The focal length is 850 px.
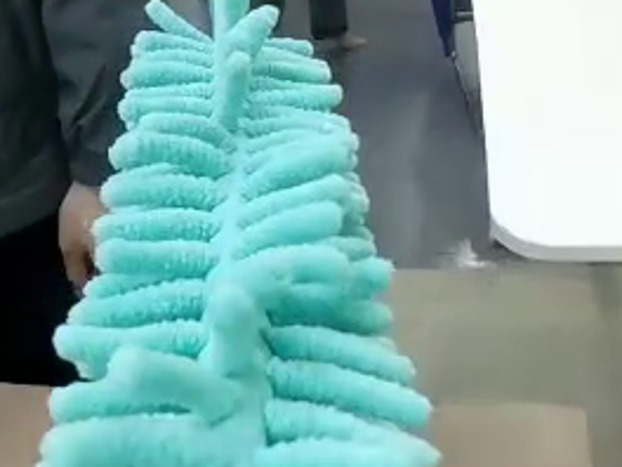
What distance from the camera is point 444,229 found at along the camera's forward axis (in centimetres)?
190.0

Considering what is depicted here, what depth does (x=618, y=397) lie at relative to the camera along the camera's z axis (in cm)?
151.3

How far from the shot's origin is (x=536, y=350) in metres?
1.62

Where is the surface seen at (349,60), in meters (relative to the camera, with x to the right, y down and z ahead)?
(0.125, -0.529, 2.569)

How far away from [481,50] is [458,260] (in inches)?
41.06

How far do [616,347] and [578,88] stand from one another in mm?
1001

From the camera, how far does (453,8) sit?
2435mm

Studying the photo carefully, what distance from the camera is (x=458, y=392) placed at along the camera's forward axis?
1561 mm

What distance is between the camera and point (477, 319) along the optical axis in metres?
1.70

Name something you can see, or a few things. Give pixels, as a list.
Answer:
- duster [225, 458]

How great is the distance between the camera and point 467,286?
1780 millimetres

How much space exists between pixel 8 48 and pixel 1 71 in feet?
0.07

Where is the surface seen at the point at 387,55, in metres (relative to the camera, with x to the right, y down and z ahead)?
(0.241, -0.543, 2.562)

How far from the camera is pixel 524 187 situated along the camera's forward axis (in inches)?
24.83
